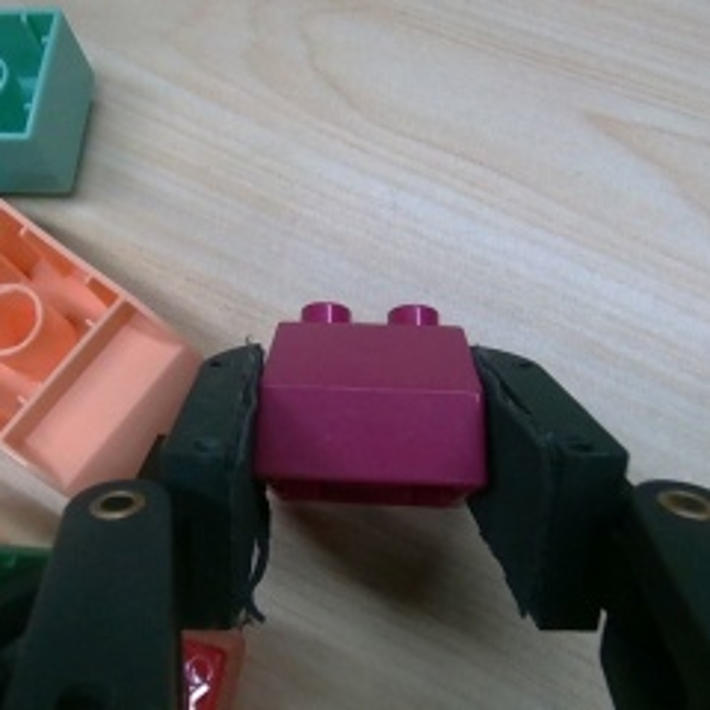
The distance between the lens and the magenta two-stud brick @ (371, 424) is 8.1 centimeters.
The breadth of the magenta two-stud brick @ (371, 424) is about 2.8 centimeters.
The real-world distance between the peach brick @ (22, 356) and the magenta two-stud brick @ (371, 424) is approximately 6.3 centimeters.
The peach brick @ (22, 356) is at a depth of 10.8 centimeters.
